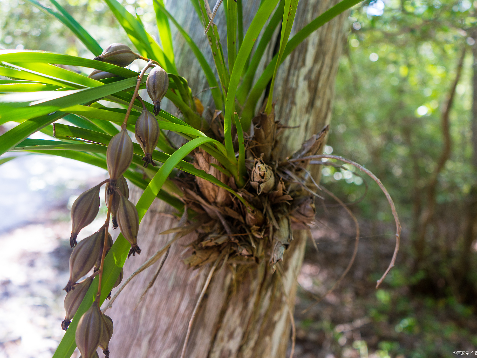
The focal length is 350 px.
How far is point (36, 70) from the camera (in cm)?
23.5
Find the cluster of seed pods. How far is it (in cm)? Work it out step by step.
Position in the image: (116, 207)
Edges: (80, 353), (142, 58)
Size in the image = √((142 - 80)² + (353 - 58)²) = 301 px
Real size ≈ 18.8 cm
Depth = focal length × real size / size in the image = 350 × 18.8 / 301 = 21.9 cm
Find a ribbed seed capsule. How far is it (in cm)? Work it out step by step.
Position in the image: (84, 257)
Edges: (65, 290), (103, 226)
Size in the image = √((103 - 65)² + (290 - 226)²) = 74 px
Real size ≈ 4.6 cm
Depth = focal length × real size / size in the image = 350 × 4.6 / 74 = 21.8 cm
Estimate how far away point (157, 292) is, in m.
0.409
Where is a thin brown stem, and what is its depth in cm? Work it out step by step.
Position in the image: (382, 189)
Edges: (330, 155), (398, 249)
Size in the image = √((398 - 330)² + (249 - 155)²) = 116 px
Real size ≈ 9.7 cm
Depth = focal length × real size / size in the image = 350 × 9.7 / 116 = 29.3 cm
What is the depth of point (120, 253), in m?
0.224
